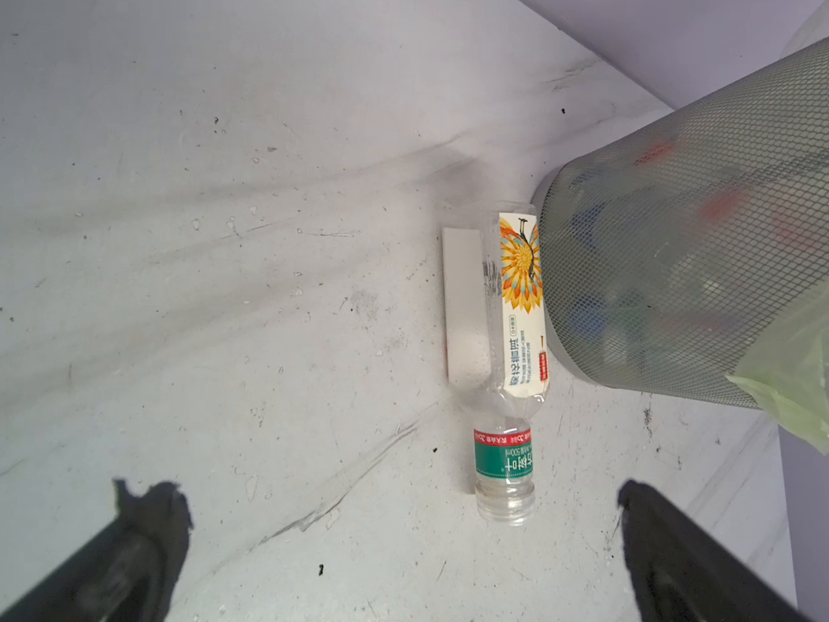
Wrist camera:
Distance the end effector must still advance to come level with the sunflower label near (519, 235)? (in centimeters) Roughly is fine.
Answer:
21
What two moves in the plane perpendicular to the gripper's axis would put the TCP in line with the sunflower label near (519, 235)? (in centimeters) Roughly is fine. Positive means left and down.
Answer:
[-8, 3]
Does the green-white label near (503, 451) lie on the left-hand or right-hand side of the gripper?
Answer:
right
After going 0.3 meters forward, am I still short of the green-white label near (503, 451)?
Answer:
no
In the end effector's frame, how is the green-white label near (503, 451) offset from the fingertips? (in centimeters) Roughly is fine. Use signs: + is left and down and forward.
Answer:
[-6, 15, 14]
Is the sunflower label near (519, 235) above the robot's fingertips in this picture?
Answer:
yes
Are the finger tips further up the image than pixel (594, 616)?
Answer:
yes
